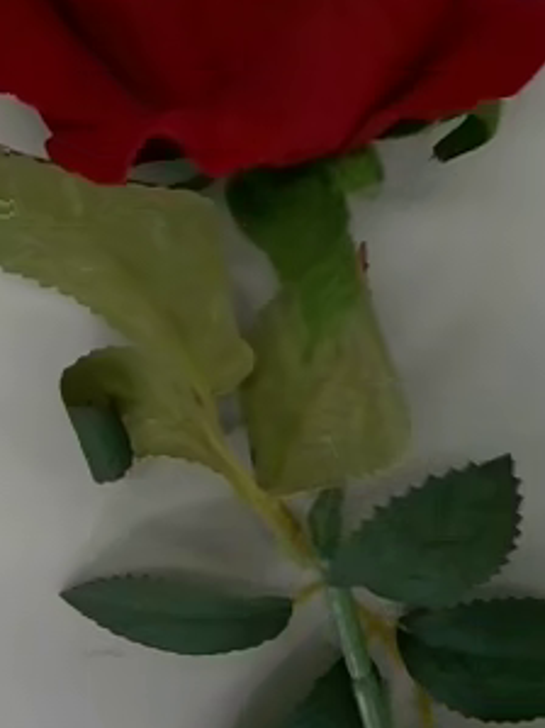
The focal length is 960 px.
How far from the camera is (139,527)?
0.197m

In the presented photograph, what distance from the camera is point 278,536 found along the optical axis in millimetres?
193

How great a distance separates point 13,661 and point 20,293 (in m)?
0.082

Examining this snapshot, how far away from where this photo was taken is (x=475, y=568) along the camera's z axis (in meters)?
0.180

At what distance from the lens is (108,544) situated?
0.198m

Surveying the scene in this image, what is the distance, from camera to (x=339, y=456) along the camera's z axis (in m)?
0.165

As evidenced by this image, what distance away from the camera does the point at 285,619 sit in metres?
0.209

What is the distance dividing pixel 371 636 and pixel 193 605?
40 millimetres

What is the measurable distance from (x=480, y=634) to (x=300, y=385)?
0.083m

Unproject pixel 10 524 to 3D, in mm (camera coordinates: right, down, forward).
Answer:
(-52, 32, 192)

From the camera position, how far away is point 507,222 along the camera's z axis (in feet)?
0.604

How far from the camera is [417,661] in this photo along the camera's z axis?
0.215 metres

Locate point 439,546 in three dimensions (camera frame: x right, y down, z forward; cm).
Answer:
(2.9, 3.2, 17.7)

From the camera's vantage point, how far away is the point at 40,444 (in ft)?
0.611

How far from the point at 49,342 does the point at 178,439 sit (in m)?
0.030

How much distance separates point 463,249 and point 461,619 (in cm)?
7.9

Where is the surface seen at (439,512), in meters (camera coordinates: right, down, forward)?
(0.028, 0.025, 0.172)
